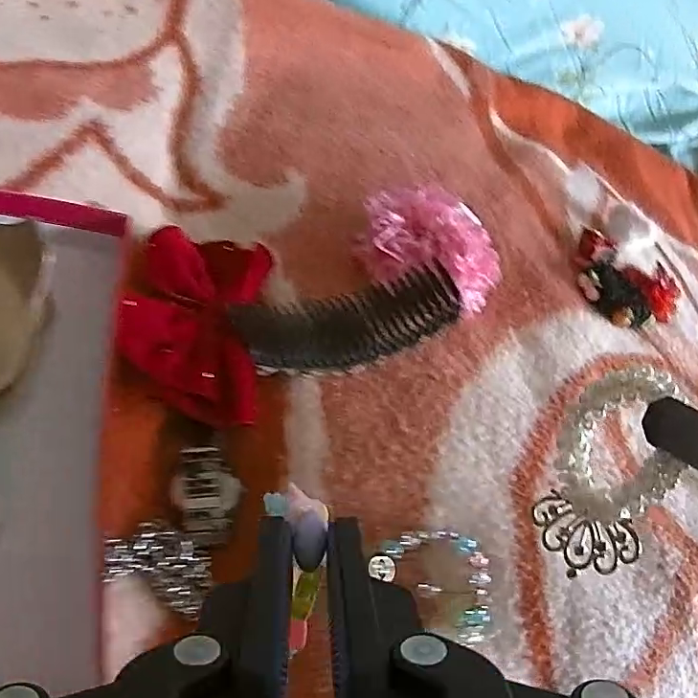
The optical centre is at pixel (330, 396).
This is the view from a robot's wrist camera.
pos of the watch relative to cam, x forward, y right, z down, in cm 24.8, -4.2, 4.6
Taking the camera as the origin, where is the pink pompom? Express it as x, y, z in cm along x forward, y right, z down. 34.5, 7.6, -8.6
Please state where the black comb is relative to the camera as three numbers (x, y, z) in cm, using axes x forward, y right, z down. 31.4, 2.1, -3.0
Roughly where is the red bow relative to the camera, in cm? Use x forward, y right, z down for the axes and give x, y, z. 28.8, -5.3, -3.0
